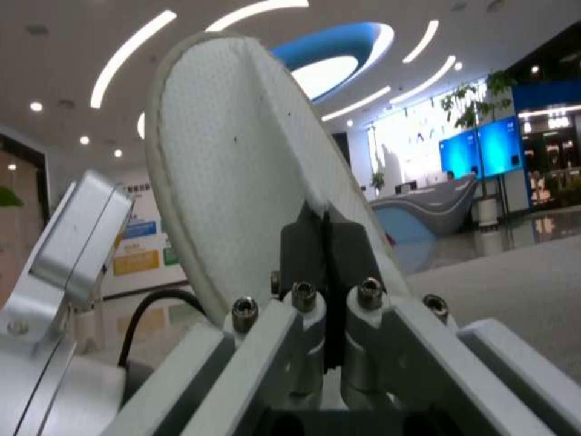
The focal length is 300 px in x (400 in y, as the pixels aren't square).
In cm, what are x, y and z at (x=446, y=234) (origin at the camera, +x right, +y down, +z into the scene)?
(250.0, 20.8, 469.8)

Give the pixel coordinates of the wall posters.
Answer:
(136, 251)

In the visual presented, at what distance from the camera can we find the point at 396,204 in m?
4.857

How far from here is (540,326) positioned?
128.1cm

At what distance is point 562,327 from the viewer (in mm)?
1229

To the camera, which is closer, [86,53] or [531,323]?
[531,323]

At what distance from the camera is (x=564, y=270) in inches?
80.45

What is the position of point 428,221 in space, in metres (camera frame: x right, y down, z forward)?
(2.224, 0.060, 4.745)

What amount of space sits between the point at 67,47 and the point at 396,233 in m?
5.075

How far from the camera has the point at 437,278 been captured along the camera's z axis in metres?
2.457

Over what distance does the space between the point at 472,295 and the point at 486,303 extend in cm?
19.0

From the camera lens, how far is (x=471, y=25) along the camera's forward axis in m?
4.097

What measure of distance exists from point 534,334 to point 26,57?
5374 mm

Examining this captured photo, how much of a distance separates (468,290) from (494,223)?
3349mm

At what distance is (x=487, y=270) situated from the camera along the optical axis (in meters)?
2.433

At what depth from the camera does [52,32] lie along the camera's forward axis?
135.23 inches
